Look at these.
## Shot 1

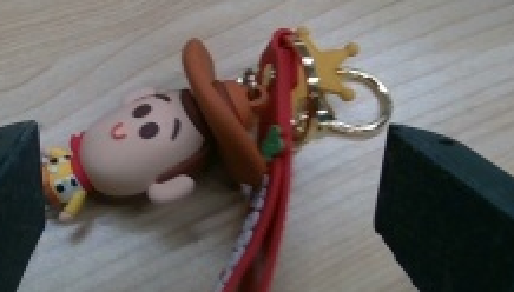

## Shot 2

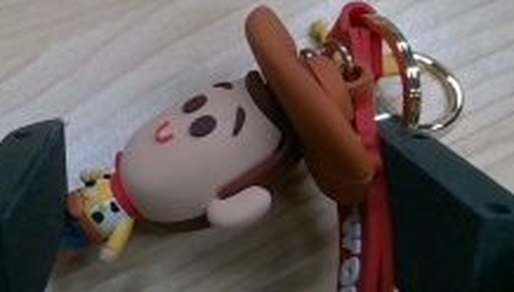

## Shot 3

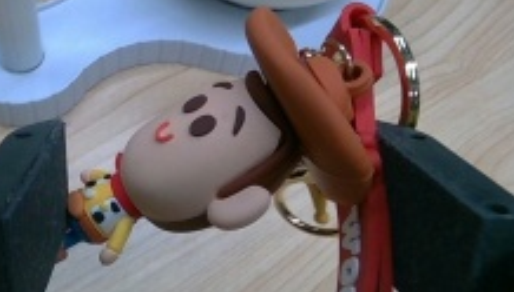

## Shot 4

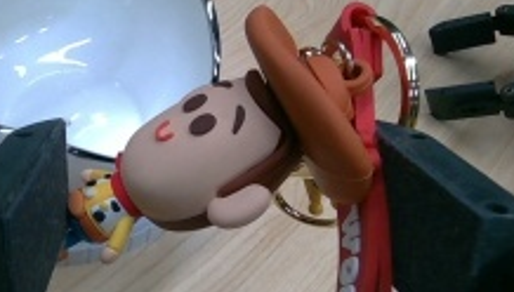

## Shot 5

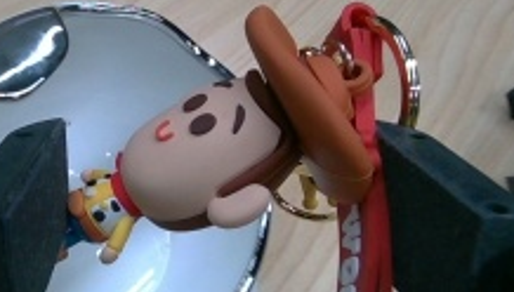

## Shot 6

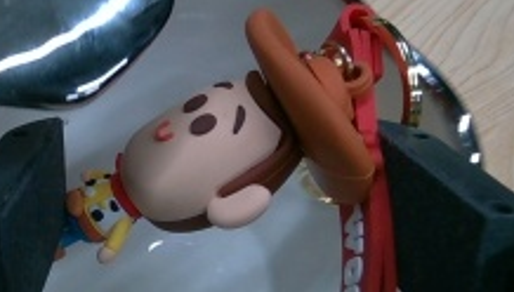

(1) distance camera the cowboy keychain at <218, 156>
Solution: 8.6 centimetres
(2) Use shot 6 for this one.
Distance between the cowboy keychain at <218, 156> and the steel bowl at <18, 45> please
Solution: 3.6 centimetres
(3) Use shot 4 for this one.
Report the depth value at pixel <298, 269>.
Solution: 26.9 centimetres
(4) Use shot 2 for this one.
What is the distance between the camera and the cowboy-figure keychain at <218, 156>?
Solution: 8.4 centimetres
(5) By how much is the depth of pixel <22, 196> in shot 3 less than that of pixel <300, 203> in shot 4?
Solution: 22.4 centimetres
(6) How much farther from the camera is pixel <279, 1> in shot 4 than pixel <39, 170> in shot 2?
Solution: 32.0 centimetres
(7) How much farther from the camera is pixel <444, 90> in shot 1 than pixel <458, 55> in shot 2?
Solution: 2.9 centimetres
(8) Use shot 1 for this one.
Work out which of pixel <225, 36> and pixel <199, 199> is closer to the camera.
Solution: Pixel <199, 199>
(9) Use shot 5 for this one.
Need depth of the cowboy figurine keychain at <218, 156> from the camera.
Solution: 8.6 centimetres
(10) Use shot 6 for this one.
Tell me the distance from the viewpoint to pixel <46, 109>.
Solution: 6.8 centimetres
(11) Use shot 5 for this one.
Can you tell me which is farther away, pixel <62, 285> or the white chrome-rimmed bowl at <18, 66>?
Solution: Pixel <62, 285>
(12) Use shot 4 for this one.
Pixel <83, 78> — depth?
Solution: 25.5 centimetres
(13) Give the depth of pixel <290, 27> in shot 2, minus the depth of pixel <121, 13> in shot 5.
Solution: -4.0 centimetres
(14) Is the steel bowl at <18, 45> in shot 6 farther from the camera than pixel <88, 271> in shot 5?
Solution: No
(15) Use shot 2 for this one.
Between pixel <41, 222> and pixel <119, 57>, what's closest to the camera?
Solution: Pixel <41, 222>
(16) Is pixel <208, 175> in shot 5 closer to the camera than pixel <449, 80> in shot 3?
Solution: Yes
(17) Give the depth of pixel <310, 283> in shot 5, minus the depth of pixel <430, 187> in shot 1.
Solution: 17.0 centimetres
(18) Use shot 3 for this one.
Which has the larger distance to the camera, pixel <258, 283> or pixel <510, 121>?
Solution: Pixel <510, 121>
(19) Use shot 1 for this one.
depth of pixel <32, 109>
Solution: 14.7 centimetres
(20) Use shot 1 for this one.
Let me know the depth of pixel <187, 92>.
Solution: 13.5 centimetres
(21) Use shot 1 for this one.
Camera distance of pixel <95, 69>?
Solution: 15.7 centimetres
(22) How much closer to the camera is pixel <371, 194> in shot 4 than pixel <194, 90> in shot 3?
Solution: 15.3 centimetres
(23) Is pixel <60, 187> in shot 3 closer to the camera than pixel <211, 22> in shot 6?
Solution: Yes
